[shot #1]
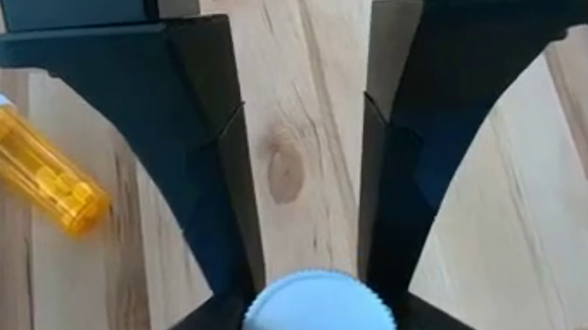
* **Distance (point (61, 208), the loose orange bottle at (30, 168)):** 2 centimeters
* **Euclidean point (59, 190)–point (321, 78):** 13 centimeters
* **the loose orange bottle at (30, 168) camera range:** 22 centimeters
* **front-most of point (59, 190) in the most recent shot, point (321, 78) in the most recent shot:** point (59, 190) in the most recent shot
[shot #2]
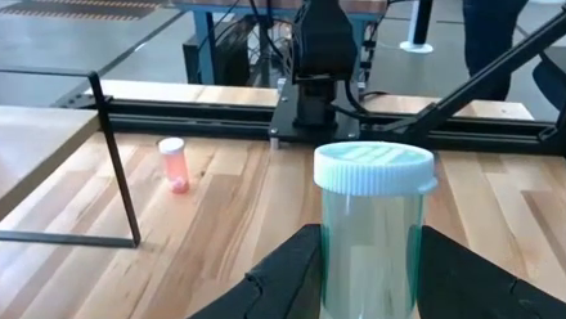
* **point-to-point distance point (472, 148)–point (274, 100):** 32 centimeters
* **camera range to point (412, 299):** 10 centimeters
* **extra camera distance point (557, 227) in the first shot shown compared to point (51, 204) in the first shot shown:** 5 centimeters
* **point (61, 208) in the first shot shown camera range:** 22 centimeters
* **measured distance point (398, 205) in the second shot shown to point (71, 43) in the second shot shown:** 394 centimeters
